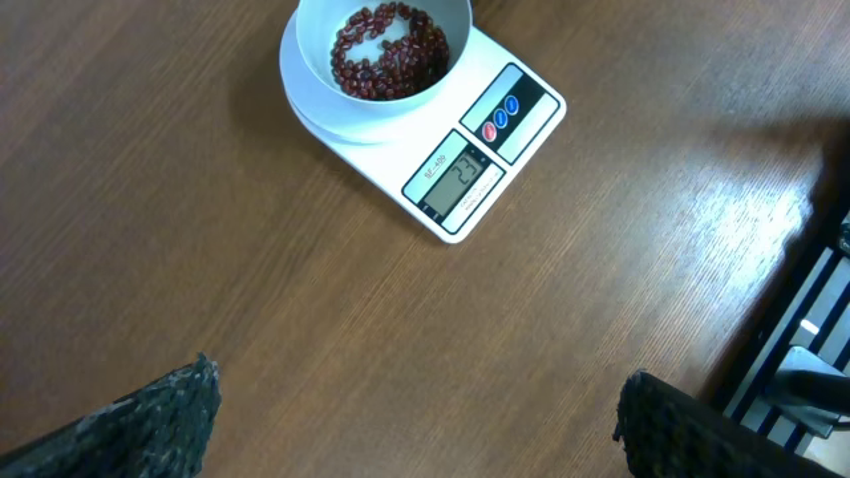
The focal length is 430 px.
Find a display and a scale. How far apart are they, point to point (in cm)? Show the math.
Display: at (461, 174), depth: about 34.2 cm
Scale: at (441, 153), depth: about 34.2 cm
Offset in the image plane: about 2.3 cm
Depth offset = 34.2 - 34.2 = 0.0 cm
Total distance = sqrt(offset in the image plane^2 + depth offset^2) = sqrt(2.3^2 + 0.0^2) = 2.3 cm
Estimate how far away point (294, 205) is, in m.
0.36
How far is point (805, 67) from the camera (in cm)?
36.5
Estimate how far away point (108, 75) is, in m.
0.39
